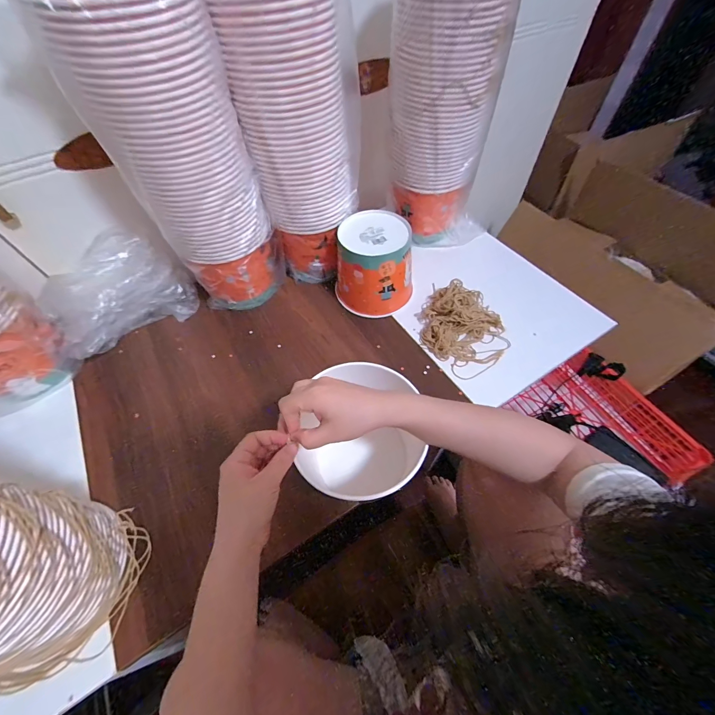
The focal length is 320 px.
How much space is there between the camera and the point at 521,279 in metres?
0.769

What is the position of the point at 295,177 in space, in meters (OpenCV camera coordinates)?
(-0.096, -0.279, 0.498)

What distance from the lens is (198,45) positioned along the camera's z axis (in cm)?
35.1

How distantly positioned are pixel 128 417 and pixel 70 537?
218mm

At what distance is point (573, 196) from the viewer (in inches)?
49.04

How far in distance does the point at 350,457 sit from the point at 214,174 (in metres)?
0.439

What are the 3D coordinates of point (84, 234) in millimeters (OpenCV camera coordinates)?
(-469, -210, 555)

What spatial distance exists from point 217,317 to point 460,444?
1.738ft

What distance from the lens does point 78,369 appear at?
579 mm

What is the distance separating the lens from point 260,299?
0.647 meters

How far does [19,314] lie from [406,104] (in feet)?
2.282

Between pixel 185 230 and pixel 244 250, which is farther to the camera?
pixel 244 250

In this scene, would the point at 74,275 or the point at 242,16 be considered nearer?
the point at 242,16

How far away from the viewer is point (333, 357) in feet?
1.881

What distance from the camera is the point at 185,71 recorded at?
356mm

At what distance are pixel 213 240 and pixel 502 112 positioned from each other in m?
1.143

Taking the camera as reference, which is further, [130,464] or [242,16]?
[130,464]

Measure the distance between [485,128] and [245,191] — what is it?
437 millimetres

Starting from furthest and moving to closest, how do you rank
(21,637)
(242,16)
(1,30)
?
(1,30)
(242,16)
(21,637)

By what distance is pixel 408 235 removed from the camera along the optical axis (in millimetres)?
558

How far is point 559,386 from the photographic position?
34.39 inches

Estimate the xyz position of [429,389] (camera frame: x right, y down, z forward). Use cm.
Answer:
(12.4, 5.5, 53.8)

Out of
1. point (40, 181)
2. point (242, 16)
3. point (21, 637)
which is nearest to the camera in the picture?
point (21, 637)
